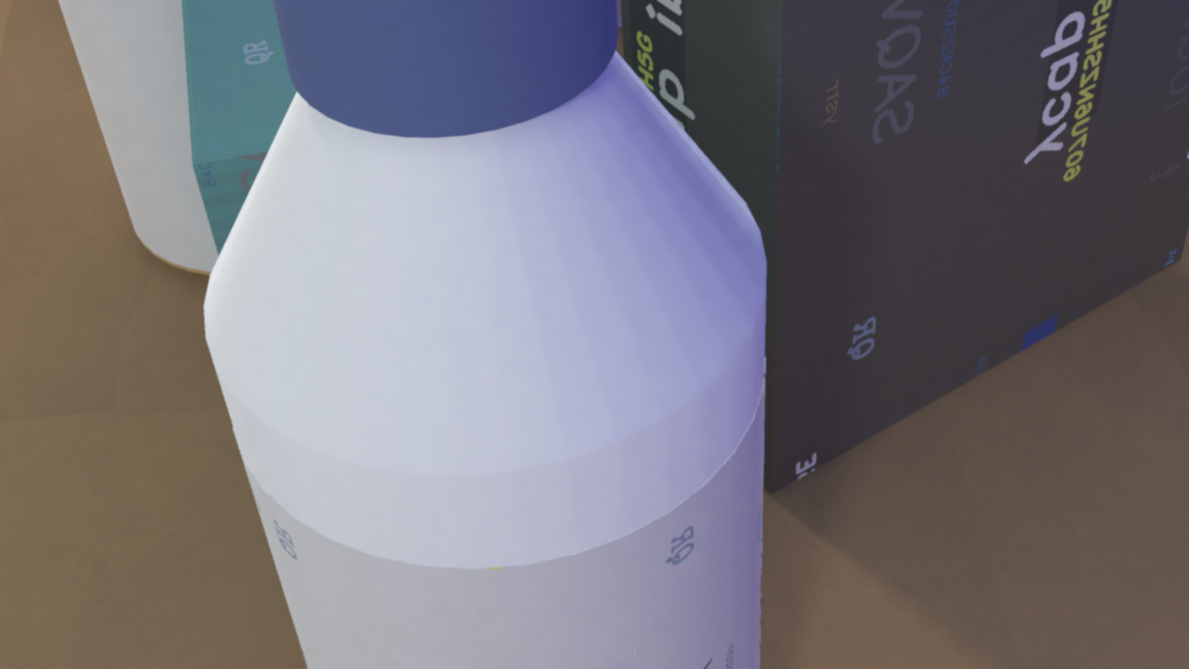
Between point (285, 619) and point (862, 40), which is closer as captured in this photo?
point (862, 40)

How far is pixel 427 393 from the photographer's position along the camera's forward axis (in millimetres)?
136

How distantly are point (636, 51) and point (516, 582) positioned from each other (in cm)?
10.4

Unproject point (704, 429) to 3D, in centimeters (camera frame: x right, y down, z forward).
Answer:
(1.0, 0.9, 14.7)

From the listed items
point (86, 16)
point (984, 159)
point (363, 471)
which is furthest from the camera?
point (86, 16)

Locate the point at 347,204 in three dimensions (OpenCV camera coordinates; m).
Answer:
(-0.022, -0.011, 0.135)

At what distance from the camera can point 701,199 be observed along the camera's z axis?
14.8 centimetres

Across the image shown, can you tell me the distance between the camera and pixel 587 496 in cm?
14.2

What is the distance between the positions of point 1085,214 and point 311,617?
0.156 metres

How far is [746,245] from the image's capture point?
153mm

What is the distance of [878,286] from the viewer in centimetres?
23.6

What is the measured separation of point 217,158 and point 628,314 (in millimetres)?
70

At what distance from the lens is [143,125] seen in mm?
276

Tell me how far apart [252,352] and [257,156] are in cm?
4.9

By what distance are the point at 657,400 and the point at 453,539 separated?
2.3 cm

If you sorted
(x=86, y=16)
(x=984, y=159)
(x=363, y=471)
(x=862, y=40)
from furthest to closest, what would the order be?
1. (x=86, y=16)
2. (x=984, y=159)
3. (x=862, y=40)
4. (x=363, y=471)

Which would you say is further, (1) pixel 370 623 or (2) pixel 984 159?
(2) pixel 984 159

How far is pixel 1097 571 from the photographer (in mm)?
237

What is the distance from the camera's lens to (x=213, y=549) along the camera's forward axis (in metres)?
0.251

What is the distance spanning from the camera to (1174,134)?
0.262m

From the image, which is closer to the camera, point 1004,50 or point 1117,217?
point 1004,50

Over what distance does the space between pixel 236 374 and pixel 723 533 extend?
0.052m

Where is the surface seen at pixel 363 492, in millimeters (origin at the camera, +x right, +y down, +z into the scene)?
(-21, 14, 141)
